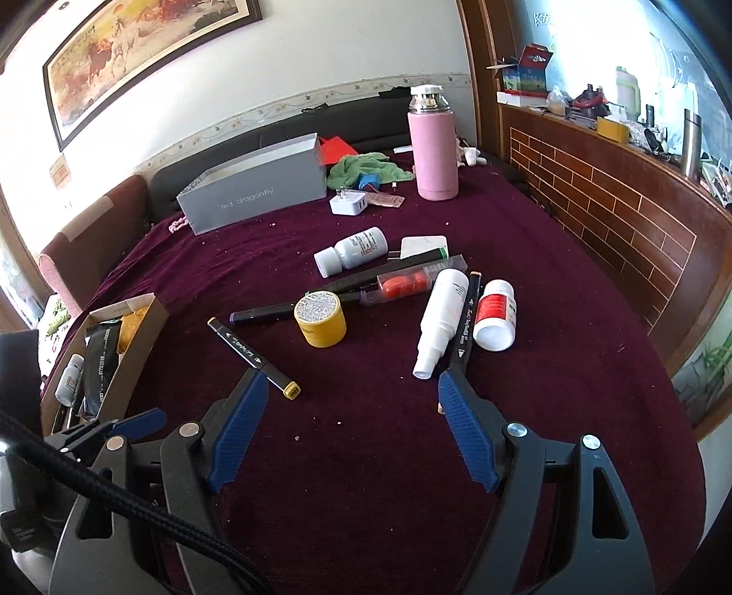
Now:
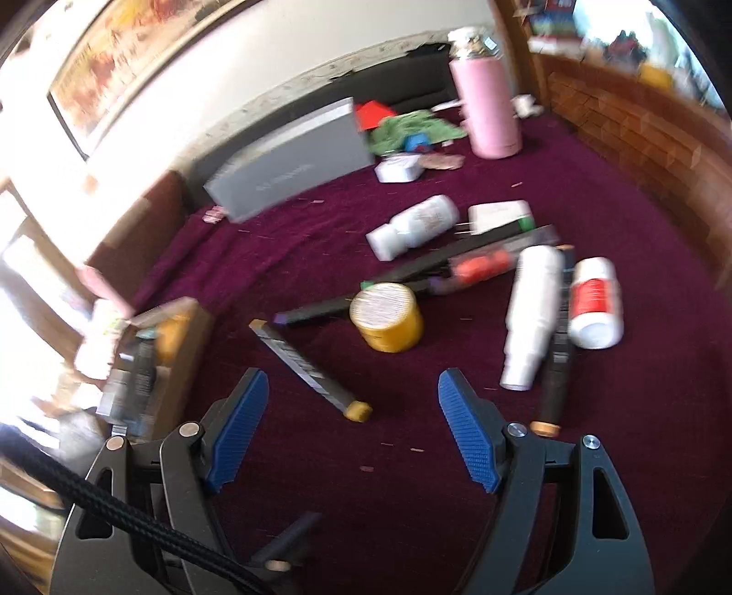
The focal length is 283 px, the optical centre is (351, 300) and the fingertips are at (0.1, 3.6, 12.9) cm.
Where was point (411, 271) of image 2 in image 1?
[345, 284]
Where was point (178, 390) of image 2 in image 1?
[134, 376]
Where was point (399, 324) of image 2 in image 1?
[328, 321]
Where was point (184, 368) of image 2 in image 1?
[141, 357]
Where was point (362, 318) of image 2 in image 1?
[301, 315]
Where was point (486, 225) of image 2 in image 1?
[411, 252]
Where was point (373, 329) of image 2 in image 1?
[307, 324]
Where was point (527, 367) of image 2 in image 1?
[429, 359]
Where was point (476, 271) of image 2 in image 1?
[397, 287]
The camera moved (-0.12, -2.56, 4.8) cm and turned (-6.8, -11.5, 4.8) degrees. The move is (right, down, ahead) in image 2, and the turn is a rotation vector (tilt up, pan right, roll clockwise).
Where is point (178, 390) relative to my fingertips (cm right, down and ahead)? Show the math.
Same point in image 1: (134, 376)
Lens distortion: too large to triangulate
Depth by eye ≈ 25.2 cm
Right of the camera ≈ -18.6 cm
Down from the camera ≈ 9.6 cm
From the fingertips = (right, down, depth) - fingertips = (-18.6, 9.6, 25.2) - (0.1, 3.6, 12.9) = (-18.7, 6.0, 12.3) cm
Between the fingers? no
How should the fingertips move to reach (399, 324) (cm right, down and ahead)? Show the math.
Same point in image 1: (328, 321)
Lens distortion: small
With the camera's turn undone = (328, 321) rotated by (6.8, 11.5, -4.8) degrees = (385, 287)
Shift in y = 287 - 324 = -37 px
Pixels from centre = 287 - 300 = -13 px
Depth = (focal length * move down - pixels from centre * move ahead) / shift = (283 * (-2.56) - (-13) * 4.8) / (-37) = (-724.48 - (-62.4)) / (-37) = -662.08 / (-37) = 17.9 cm
Right of the camera = (x - centre x) * depth / focal length = (399 - 351) * 17.9 / 283 = 3.0 cm
Down from the camera = (y - centre y) * depth / focal length = (324 - 300) * 17.9 / 283 = 1.5 cm
From the fingertips = (right, down, depth) - fingertips = (3.0, 1.5, 17.9) - (0.1, 3.6, 12.9) = (2.9, -2.1, 5.0) cm
Between the fingers? no
